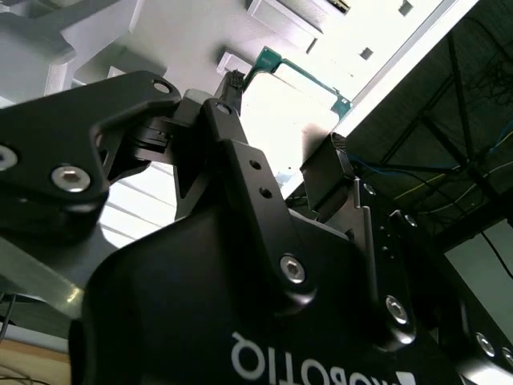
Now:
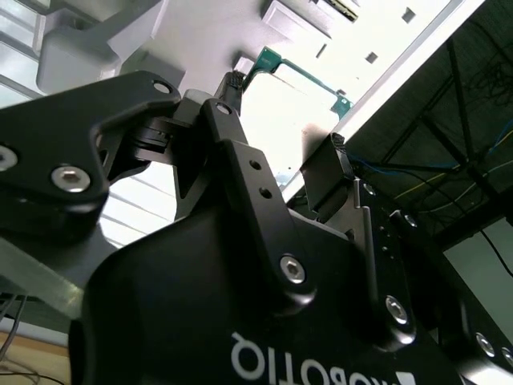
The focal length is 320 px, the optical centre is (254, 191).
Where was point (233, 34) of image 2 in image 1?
[217, 28]
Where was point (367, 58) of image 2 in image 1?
[361, 54]
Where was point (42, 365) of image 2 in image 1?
[35, 369]
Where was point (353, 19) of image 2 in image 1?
[345, 11]
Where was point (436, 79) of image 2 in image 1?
[436, 78]
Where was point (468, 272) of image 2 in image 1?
[468, 274]
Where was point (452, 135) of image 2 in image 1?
[452, 135]
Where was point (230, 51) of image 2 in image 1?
[214, 46]
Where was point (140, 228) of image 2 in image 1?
[127, 233]
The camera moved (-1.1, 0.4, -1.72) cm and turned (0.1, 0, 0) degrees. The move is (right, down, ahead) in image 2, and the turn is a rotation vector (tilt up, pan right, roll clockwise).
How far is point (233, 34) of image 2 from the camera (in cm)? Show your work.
Same point in image 1: (217, 28)
Lens distortion: small
Without the rotation = (217, 28) rotated by (-0.1, 0, 0) degrees = (217, 29)
Shift in x = 217 − 233 = -16 px
Pixels from centre = 217 − 254 = -37 px
Depth = (focal length × move right − pixels from centre × move ahead) ÷ shift = (320 × (-1.1) − (-37) × (-1.72)) ÷ (-16) = (-352 − 63.64) ÷ (-16) = -415.64 ÷ (-16) = 26.0 cm
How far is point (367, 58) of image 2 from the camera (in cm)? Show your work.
Same point in image 1: (361, 54)
Lens distortion: small
Without the rotation = (361, 54) rotated by (-0.1, 0, 0) degrees = (361, 55)
Shift in x = 361 − 367 = -6 px, too small to triangulate
Estimated depth ≈ 27.9 cm
